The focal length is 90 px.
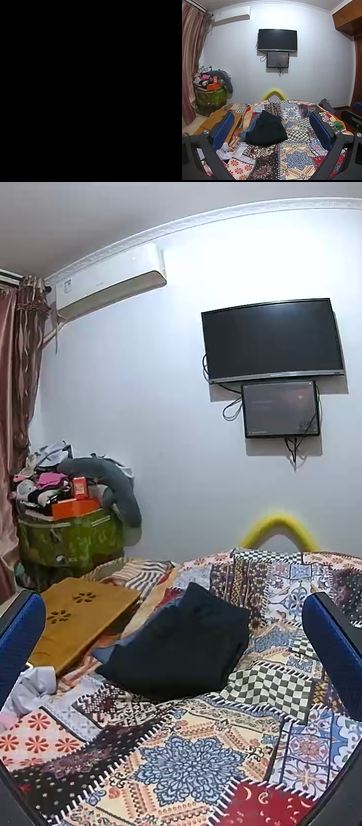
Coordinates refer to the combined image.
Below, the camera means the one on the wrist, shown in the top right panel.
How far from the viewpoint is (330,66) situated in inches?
63.87

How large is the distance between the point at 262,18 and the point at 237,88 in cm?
151.7

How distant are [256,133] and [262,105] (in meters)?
0.40

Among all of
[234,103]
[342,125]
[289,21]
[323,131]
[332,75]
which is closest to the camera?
[323,131]

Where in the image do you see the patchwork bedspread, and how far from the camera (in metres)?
(295,158), 0.303 metres

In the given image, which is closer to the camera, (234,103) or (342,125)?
(342,125)

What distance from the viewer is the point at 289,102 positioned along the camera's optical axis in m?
1.04

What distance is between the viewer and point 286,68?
64.71 inches

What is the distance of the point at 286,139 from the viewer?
1.578 feet

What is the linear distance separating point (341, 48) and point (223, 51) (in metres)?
2.67

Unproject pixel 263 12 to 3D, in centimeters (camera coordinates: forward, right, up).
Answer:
(135.2, -17.9, 157.8)

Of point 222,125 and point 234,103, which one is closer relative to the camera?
point 222,125

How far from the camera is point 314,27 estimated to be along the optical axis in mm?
1421

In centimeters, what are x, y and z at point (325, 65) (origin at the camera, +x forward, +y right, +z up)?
(162.5, 113.6, 50.1)

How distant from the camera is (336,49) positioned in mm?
1528

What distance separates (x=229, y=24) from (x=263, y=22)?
2.476 ft

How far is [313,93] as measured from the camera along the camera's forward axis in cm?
177.0

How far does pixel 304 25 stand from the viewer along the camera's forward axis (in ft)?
4.68
